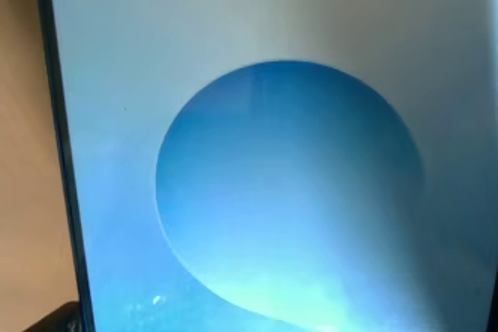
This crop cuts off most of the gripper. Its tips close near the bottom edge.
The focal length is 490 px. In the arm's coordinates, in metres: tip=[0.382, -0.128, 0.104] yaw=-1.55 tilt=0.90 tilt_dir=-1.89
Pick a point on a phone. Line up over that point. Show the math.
Phone: at (291, 188)
Going straight down, the gripper lands at: (289, 330)
Error right in the image ~ 0.006 m
Error up in the image ~ 0.032 m
Image right, in the arm's axes = (cos(yaw), sin(yaw)) = (cos(-1.55), sin(-1.55)) = (0.021, -1.000)
Image up, in the arm's axes = (-sin(yaw), cos(yaw)) = (1.000, 0.021)
Move = error right * image right + error up * image up = 0.006 * (0.021, -1.000) + 0.032 * (1.000, 0.021) = (0.032, -0.005) m
New position = tip + move = (0.382, -0.128) + (0.032, -0.005) = (0.414, -0.133) m
Length of the move = sqrt(0.032**2 + (-0.005)**2) = 0.032 m
Already lined up (within 0.02 m)? 0.032 >= 0.02, so no
